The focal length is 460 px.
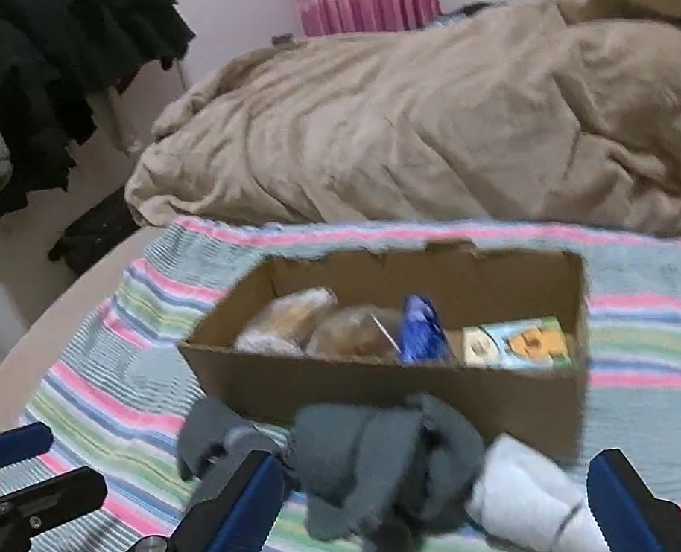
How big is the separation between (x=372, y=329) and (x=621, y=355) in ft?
0.553

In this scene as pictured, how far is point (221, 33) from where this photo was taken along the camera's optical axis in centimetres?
225.9

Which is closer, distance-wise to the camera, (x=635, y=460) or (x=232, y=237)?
(x=635, y=460)

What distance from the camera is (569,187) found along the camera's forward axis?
36.4 centimetres

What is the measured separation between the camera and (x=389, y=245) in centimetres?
44.0

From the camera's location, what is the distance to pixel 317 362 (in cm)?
23.8

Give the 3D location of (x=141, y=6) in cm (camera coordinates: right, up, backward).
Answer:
(-80.3, 102.7, -141.4)

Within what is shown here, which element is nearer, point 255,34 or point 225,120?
point 225,120

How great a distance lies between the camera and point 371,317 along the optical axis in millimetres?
293

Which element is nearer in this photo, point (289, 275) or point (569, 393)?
point (569, 393)

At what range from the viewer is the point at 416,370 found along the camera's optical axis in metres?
0.212

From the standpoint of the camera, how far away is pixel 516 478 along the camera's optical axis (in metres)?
0.185

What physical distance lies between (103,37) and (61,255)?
851 mm

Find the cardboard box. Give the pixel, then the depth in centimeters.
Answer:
[410,384], 21.7 centimeters

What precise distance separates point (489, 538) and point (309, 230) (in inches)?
15.00

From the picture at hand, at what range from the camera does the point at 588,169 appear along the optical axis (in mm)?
354

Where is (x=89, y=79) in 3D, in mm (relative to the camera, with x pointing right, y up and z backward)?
(-906, 698, -1334)

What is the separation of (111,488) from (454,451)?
258 mm
